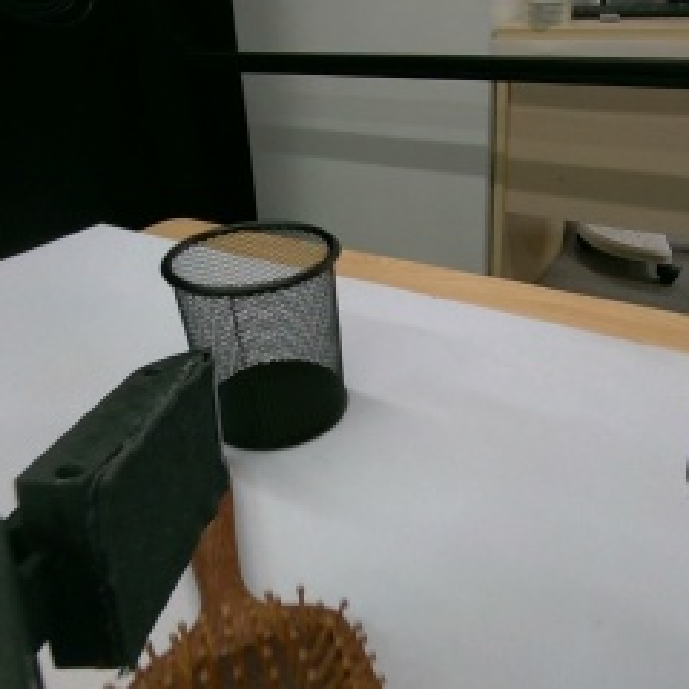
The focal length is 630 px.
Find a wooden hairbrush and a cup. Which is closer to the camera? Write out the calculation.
Wooden hairbrush: pixel (297, 630), depth ≈ 21.1 cm
Cup: pixel (259, 351), depth ≈ 30.4 cm
Compare the depths: 21.1 < 30.4
Closer to the camera: wooden hairbrush
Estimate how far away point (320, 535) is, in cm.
28.2
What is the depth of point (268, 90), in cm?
171.5
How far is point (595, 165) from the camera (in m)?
1.40
